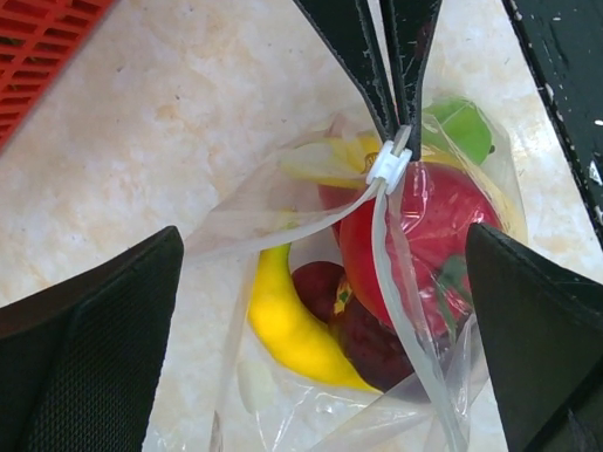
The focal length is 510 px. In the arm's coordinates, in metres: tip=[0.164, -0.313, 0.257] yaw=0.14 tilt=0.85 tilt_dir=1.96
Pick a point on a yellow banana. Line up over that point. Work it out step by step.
Yellow banana: at (295, 337)
Where the gripper would land: (413, 179)
Offset right in the image ≈ -0.052 m
Offset up in the image ≈ -0.083 m
Image right, in the arm's axes = (cos(yaw), sin(yaw)) = (cos(0.14), sin(0.14)) = (0.990, 0.140)
Image up, in the arm's axes = (-sin(yaw), cos(yaw)) = (-0.140, 0.990)
Move = offset right × image right + offset up × image up = -0.052 × (0.990, 0.140) + (-0.083) × (-0.140, 0.990) = (-0.040, -0.089) m
Goal = tip + move = (0.164, -0.313) + (-0.040, -0.089) = (0.124, -0.402) m
Length of the move = √((-0.040)² + (-0.089)²) = 0.098 m
Lined up already (within 0.02 m)? 0.098 ≥ 0.02, so no
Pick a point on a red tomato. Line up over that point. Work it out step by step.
Red tomato: at (444, 200)
Where the gripper would land: (413, 179)
Offset right in the image ≈ 0.031 m
Offset up in the image ≈ 0.003 m
Image right, in the arm's axes = (cos(yaw), sin(yaw)) = (cos(0.14), sin(0.14)) = (0.990, 0.140)
Image up, in the arm's axes = (-sin(yaw), cos(yaw)) = (-0.140, 0.990)
Move = offset right × image right + offset up × image up = 0.031 × (0.990, 0.140) + 0.003 × (-0.140, 0.990) = (0.030, 0.007) m
Goal = tip + move = (0.164, -0.313) + (0.030, 0.007) = (0.194, -0.306) m
Length of the move = √(0.030² + 0.007²) = 0.031 m
Lined up already (within 0.02 m)? 0.031 ≥ 0.02, so no
